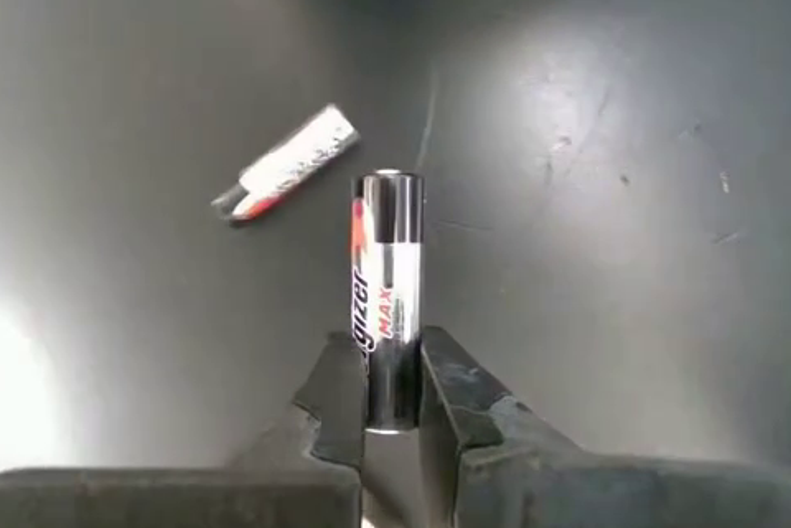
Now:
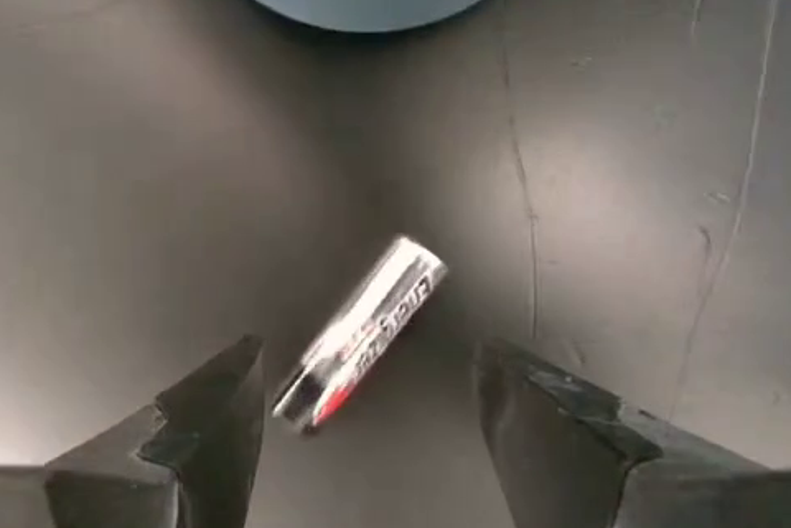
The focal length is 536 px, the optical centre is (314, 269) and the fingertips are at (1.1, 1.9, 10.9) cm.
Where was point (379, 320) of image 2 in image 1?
[301, 159]
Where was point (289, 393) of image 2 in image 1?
[227, 194]
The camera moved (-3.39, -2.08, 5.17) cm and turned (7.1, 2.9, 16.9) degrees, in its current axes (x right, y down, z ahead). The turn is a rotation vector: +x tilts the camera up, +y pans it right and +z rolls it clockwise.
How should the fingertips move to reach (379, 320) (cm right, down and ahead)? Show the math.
In image 1: (301, 159)
Lens distortion: small
With the camera's turn undone = (301, 159) rotated by (-7.1, -2.9, -16.9) degrees = (253, 238)
Disparity in x = 253 - 379 = -126 px
Pixels from centre = 253 - 314 = -61 px
Depth = (focal length × move right - pixels from centre × move ahead) / disparity = (536 × (-3.39) - (-61) × 5.17) / (-126) = (-1817.04 - (-315.37)) / (-126) = -1501.67 / (-126) = 11.9 cm
Right of the camera = (x - centre x) × depth / focal length = (379 - 314) × 11.9 / 536 = 1.4 cm
Down from the camera = (y - centre y) × depth / focal length = (320 - 269) × 11.9 / 536 = 1.1 cm
From the fingertips = (right, down, depth) - fingertips = (1.4, 1.1, 11.9) - (1.1, 1.9, 10.9) = (0.3, -0.8, 1.0) cm
Would closing now pinch that exact spot? maybe
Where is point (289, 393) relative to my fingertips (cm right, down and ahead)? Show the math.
In image 1: (227, 194)
Lens distortion: small
With the camera's turn undone = (227, 194) rotated by (-7.1, -2.9, -16.9) degrees = (191, 292)
Disparity in y = 292 - 393 = -101 px
Pixels from centre = 292 - 269 = 23 px
Depth = (focal length × move down - pixels from centre × move ahead) / disparity = (536 × (-2.08) - 23 × 5.17) / (-101) = (-1114.88 - 118.91) / (-101) = -1233.79 / (-101) = 12.2 cm
Right of the camera = (x - centre x) × depth / focal length = (289 - 314) × 12.2 / 536 = -0.6 cm
Down from the camera = (y - centre y) × depth / focal length = (393 - 269) × 12.2 / 536 = 2.8 cm
From the fingertips = (right, down, depth) - fingertips = (-0.6, 2.8, 12.2) - (1.1, 1.9, 10.9) = (-1.7, 0.9, 1.3) cm
Would closing now pinch that exact spot? maybe
